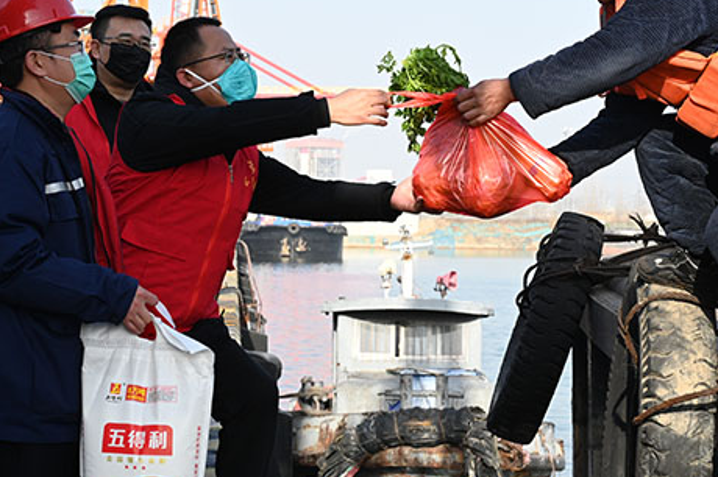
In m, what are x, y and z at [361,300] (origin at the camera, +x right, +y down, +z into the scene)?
(0.04, 0.95, 17.79)

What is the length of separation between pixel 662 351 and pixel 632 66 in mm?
771

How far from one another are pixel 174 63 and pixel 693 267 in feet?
5.92

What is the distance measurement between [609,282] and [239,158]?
1.68 metres

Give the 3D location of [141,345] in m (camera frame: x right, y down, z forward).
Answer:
(-0.55, 0.27, 2.90)

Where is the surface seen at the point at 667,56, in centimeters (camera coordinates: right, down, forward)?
(84, -49, 307)

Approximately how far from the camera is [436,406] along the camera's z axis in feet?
51.7

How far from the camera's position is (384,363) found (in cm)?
1727

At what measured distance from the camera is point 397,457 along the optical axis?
14277mm

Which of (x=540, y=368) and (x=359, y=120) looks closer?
(x=359, y=120)

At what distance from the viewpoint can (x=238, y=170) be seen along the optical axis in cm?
375

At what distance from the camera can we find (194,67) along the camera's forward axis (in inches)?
150

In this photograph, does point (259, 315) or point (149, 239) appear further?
point (259, 315)

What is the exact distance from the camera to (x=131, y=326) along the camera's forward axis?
9.43 ft

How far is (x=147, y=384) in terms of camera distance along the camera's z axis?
288cm

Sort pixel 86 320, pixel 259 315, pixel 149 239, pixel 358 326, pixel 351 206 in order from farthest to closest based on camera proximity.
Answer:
1. pixel 259 315
2. pixel 358 326
3. pixel 351 206
4. pixel 149 239
5. pixel 86 320

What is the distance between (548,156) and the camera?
3716mm

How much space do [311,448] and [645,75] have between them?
40.1 feet

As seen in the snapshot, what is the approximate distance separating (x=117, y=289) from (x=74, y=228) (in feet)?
0.99

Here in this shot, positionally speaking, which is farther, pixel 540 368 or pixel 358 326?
pixel 358 326

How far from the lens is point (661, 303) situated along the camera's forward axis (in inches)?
127

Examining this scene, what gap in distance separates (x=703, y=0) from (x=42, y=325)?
1.94 metres

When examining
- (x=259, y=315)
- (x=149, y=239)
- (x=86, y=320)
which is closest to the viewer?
(x=86, y=320)
